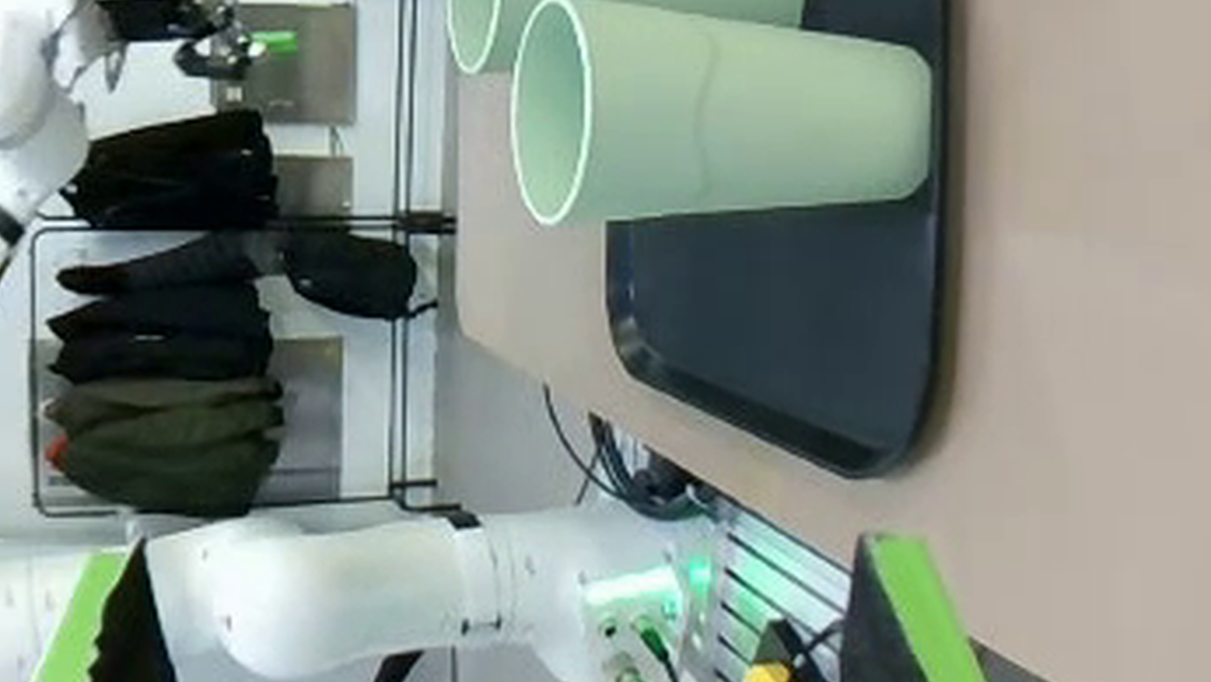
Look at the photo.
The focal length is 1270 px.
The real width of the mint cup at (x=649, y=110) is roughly 7 cm.
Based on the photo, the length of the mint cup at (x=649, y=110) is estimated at 17 cm.
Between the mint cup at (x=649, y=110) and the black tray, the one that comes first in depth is the mint cup.
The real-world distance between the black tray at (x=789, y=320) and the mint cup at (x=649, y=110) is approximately 21 cm.
